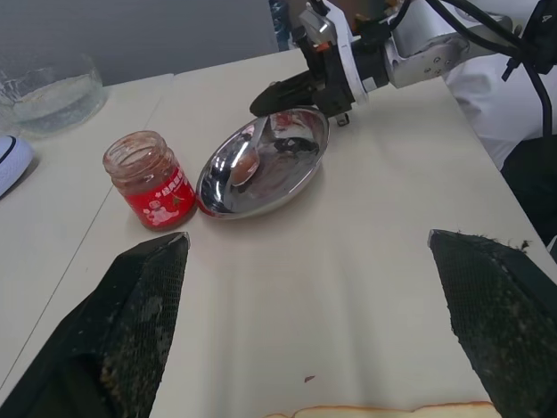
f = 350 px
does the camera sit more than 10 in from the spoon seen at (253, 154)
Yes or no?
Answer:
yes
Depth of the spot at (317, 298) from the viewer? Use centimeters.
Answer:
It's about 24.9 cm away.
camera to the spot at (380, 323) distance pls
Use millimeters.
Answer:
Estimated at 225 mm.
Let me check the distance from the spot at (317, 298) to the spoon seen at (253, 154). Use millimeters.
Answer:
approx 169 mm
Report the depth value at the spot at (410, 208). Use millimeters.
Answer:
Roughly 287 mm.
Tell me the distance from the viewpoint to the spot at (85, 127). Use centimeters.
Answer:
About 53.7 cm from the camera.
